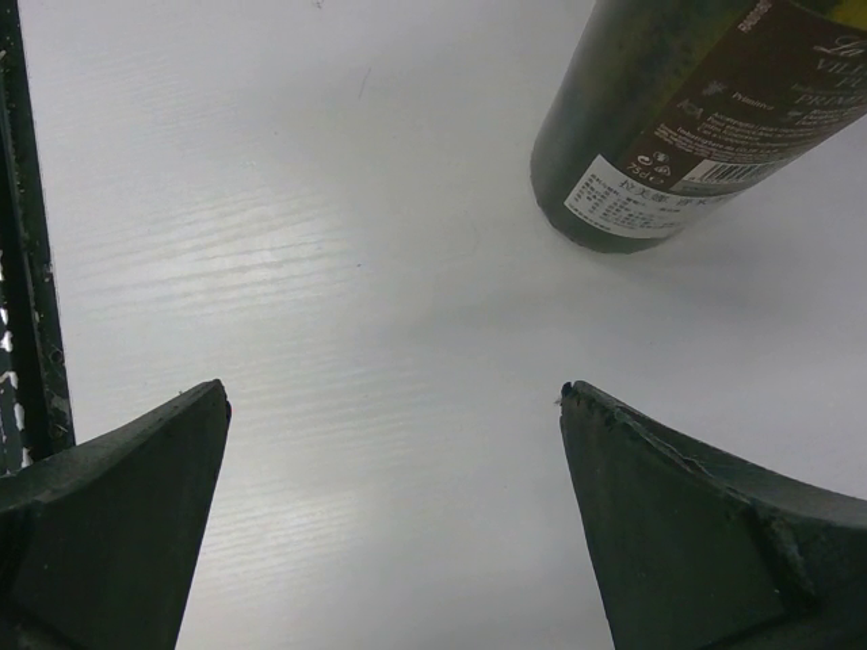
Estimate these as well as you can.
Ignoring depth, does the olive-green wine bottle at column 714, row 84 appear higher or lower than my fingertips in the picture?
The olive-green wine bottle at column 714, row 84 is higher in the picture.
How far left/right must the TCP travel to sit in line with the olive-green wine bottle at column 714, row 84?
With respect to the gripper tips, the lateral displacement of the olive-green wine bottle at column 714, row 84 is 71 millimetres right.
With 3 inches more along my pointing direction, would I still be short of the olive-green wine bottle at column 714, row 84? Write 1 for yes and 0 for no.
0
